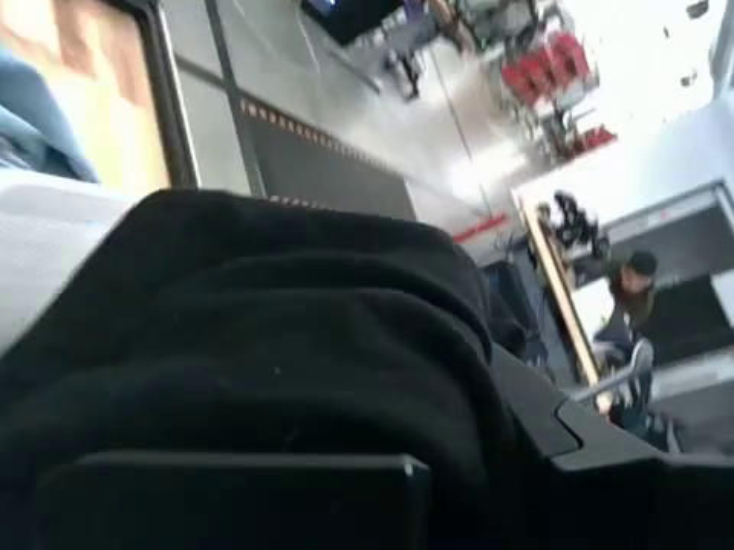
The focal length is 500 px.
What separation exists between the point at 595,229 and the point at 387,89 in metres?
1.77

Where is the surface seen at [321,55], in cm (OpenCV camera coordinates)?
(-25.6, -127.8, 291.6)

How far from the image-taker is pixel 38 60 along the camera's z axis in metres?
0.47

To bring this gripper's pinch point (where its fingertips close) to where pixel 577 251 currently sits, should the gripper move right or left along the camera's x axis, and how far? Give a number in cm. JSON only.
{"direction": "right", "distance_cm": 133.1}

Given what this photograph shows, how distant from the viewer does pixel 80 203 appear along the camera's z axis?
20.1 cm

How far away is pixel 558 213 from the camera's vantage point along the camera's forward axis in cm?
308.7

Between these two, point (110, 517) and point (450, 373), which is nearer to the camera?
point (110, 517)

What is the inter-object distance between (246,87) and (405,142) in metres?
1.60

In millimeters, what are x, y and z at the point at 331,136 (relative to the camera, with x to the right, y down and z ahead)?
(-183, -728, 2640)

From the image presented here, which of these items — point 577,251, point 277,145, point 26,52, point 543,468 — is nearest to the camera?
point 543,468

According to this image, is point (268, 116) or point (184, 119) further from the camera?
point (268, 116)

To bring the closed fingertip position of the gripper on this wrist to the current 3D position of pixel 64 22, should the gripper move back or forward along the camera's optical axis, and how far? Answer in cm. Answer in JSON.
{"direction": "forward", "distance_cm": 39.7}

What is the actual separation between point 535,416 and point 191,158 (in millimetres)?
560

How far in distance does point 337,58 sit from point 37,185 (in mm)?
3161

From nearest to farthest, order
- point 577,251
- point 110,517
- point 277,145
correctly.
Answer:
point 110,517 → point 277,145 → point 577,251

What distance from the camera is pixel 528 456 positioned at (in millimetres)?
64

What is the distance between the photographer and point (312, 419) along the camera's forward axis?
0.218 ft

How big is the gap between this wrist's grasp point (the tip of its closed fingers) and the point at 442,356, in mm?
33

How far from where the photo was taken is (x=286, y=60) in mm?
2544

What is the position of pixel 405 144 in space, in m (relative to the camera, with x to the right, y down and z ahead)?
(0.285, -0.931, 3.538)

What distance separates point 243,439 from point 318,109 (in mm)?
2730

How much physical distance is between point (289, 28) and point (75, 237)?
282.4cm

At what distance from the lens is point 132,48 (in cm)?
56.6

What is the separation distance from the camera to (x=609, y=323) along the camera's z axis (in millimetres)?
2554

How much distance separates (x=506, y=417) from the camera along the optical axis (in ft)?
0.22

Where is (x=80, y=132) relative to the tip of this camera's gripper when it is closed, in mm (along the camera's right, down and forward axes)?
(-281, -150, 367)

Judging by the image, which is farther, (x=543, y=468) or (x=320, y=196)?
(x=320, y=196)
